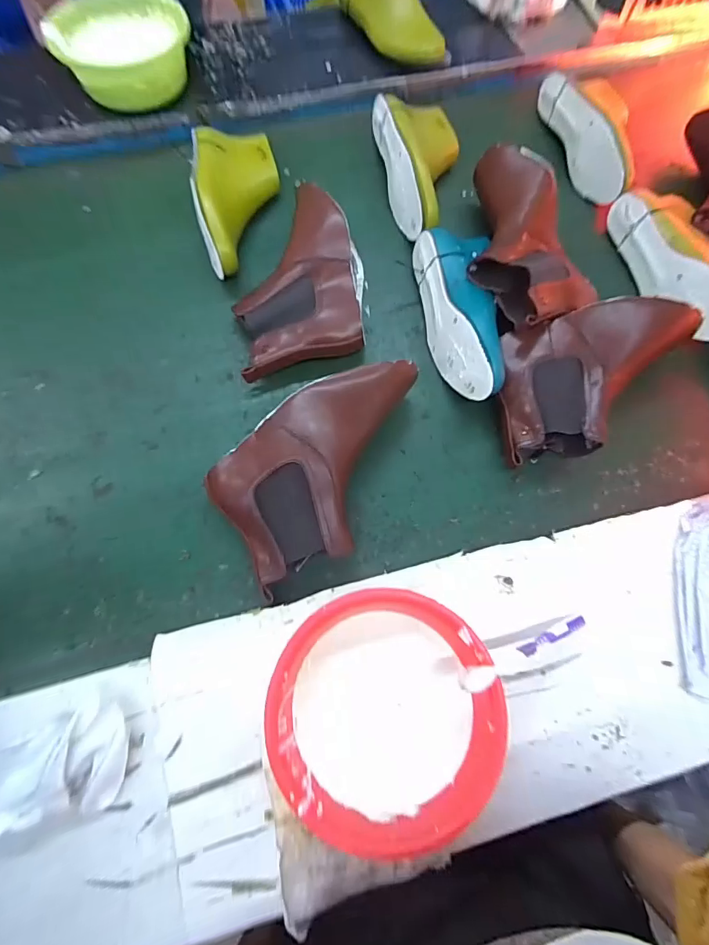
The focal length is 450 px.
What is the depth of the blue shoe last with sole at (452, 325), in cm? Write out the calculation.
Endpoints: (448, 231), (468, 400)
Physical size ≈ 21.6 cm
Size in pixels = √((468 − 448)² + (400 − 231)²) = 170 px
Distance from the camera = focal length × physical size ÷ size in pixels = 450 × 21.6 ÷ 170 = 57.2 cm
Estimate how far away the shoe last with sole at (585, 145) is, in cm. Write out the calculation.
Endpoints: (549, 73), (612, 203)
Physical size ≈ 22.2 cm
Size in pixels = √((612 − 549)² + (203 − 73)²) = 144 px
Distance from the camera = focal length × physical size ÷ size in pixels = 450 × 22.2 ÷ 144 = 69.4 cm
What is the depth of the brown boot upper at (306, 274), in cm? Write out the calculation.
Endpoints: (302, 183), (302, 362)
Physical size ≈ 23.3 cm
Size in pixels = 362 − 183 = 179 px
Distance from the camera = focal length × physical size ÷ size in pixels = 450 × 23.3 ÷ 179 = 58.6 cm
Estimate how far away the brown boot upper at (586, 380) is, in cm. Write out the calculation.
Endpoints: (501, 337), (691, 337)
Physical size ≈ 22.7 cm
Size in pixels = 691 − 501 = 190 px
Distance from the camera = focal length × physical size ÷ size in pixels = 450 × 22.7 ÷ 190 = 53.8 cm
